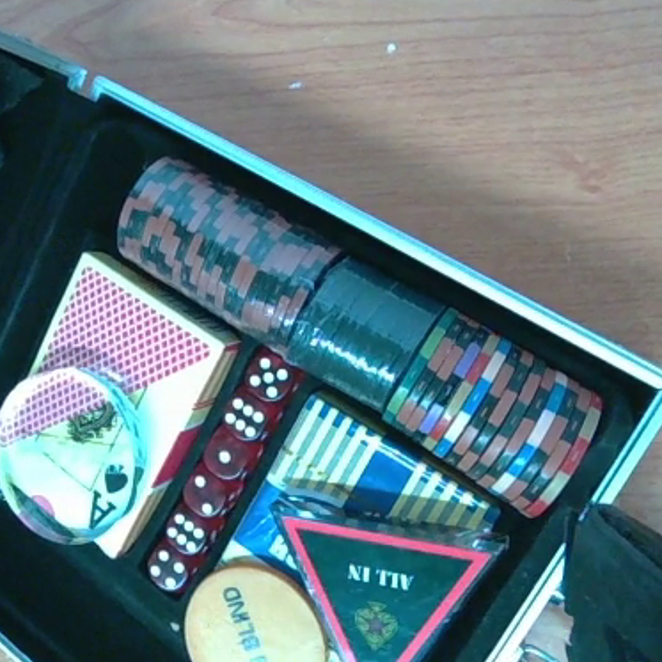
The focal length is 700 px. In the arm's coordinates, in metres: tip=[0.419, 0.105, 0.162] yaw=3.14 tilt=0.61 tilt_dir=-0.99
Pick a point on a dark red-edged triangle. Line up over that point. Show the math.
Dark red-edged triangle: pixel (386, 586)
Spot straight below the gripper: (400, 407)
Gap right in the image ~ -0.006 m
Gap up in the image ~ -0.053 m
Image right, in the arm's axes = (cos(yaw), sin(yaw)) = (cos(3.14), sin(3.14)) = (-1.000, 0.002)
Image up, in the arm's axes = (-sin(yaw), cos(yaw)) = (-0.002, -1.000)
Move = gap right * image right + gap up * image up = -0.006 * (-1.000, 0.002) + (-0.053) * (-0.002, -1.000) = (0.006, 0.053) m
Target = tip + move = (0.419, 0.105) + (0.006, 0.053) = (0.425, 0.158) m
Length of the move = sqrt(0.006**2 + 0.053**2) = 0.053 m
Already lined up (within 0.02 m)? 0.053 >= 0.02, so no
